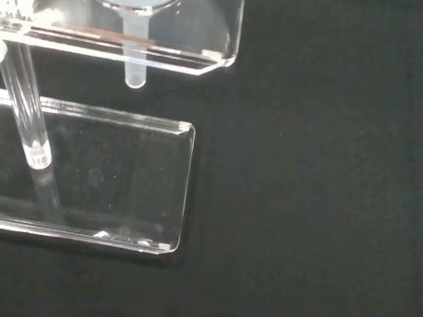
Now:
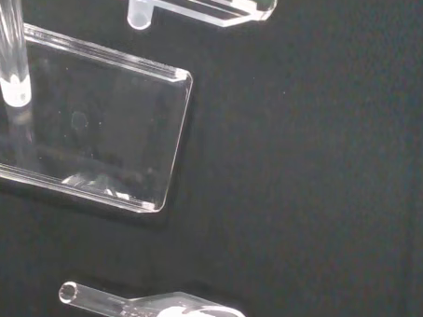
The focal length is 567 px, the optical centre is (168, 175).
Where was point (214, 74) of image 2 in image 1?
[215, 123]
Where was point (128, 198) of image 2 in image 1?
[145, 241]
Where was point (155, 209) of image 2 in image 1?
[171, 249]
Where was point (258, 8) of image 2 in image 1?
[222, 57]
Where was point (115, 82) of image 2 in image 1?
[126, 139]
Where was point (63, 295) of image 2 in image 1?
out of view
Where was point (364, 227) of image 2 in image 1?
[370, 250]
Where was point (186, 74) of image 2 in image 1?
[189, 125]
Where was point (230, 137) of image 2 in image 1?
[235, 178]
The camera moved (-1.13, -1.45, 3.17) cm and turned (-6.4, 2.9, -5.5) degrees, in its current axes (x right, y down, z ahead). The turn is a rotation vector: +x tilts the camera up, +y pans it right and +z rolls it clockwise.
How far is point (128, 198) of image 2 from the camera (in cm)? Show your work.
Match in image 1: (145, 241)
Lens distortion: small
Without the rotation = (145, 241) rotated by (6.4, -2.9, 5.5) degrees = (113, 174)
Shift in y = 174 − 198 = -24 px
Pixels from centre = 174 − 175 = -1 px
Depth = (focal length × move down − pixels from centre × move ahead) / shift = (567 × (-1.45) − (-1) × 3.17) / (-24) = (-822.15 − (-3.17)) / (-24) = -818.98 / (-24) = 34.1 cm
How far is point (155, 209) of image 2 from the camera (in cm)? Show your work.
Match in image 1: (171, 249)
Lens distortion: small
Without the rotation = (171, 249) rotated by (6.4, -2.9, 5.5) degrees = (138, 184)
Shift in y = 184 − 209 = -25 px
Pixels from centre = 184 − 175 = 9 px
Depth = (focal length × move down − pixels from centre × move ahead) / shift = (567 × (-1.45) − 9 × 3.17) / (-25) = (-822.15 − 28.53) / (-25) = -850.68 / (-25) = 34.0 cm
